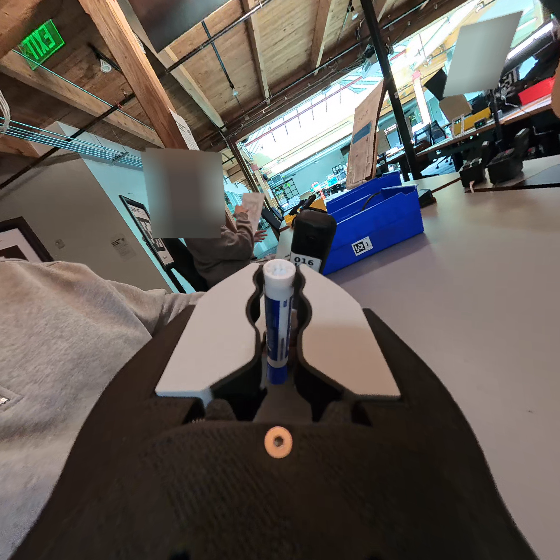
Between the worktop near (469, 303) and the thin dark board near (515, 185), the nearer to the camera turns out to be the worktop.
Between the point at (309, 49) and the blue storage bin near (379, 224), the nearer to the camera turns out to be the blue storage bin near (379, 224).
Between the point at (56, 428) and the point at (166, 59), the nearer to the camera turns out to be the point at (56, 428).
